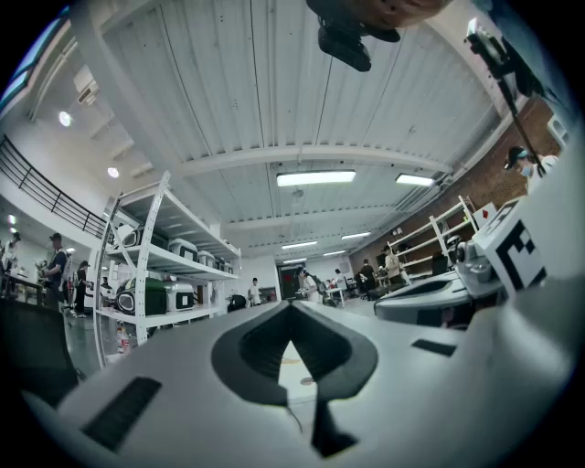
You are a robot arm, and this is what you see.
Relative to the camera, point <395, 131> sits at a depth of 147 cm.
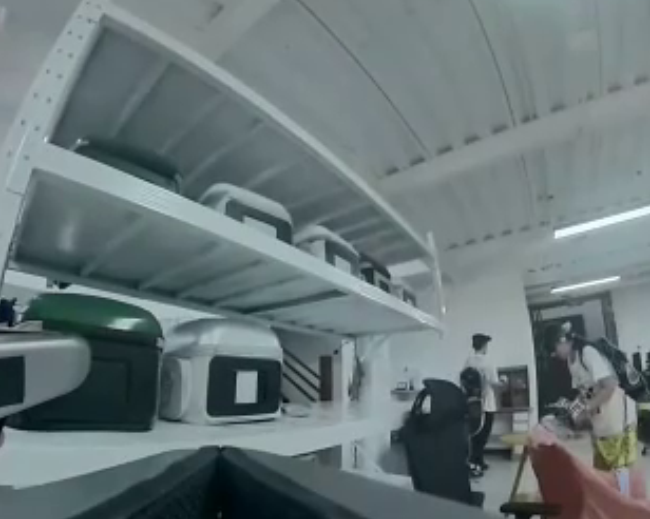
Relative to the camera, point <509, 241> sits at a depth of 406 cm.
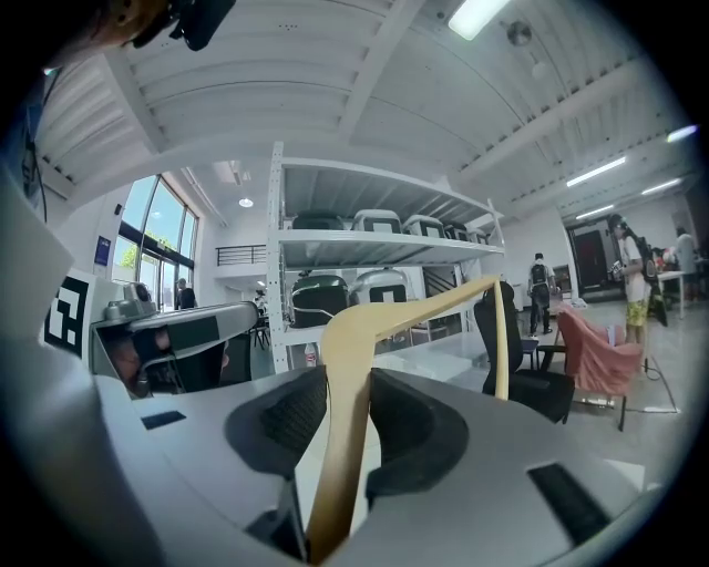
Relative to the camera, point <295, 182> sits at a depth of 86 cm.
